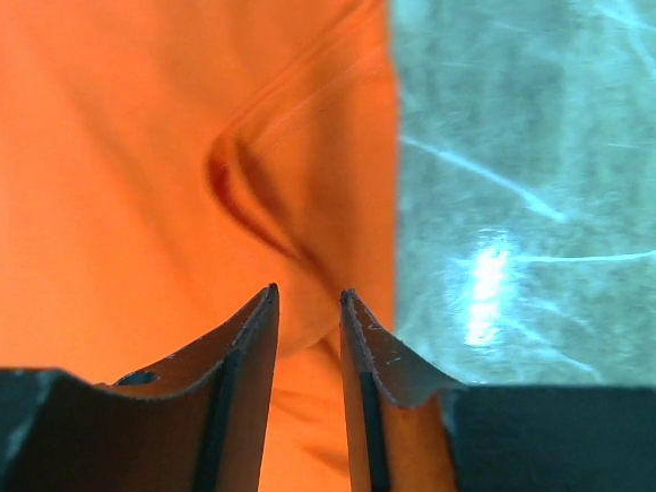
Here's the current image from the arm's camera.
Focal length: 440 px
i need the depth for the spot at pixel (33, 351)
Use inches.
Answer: 8.7 in
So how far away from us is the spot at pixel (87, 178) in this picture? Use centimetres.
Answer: 20.0 cm
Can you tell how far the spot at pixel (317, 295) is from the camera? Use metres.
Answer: 0.192 m
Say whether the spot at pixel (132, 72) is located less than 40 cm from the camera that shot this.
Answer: Yep
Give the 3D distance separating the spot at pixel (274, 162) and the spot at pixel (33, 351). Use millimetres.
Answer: 158 mm
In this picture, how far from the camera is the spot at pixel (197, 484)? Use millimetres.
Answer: 66 mm
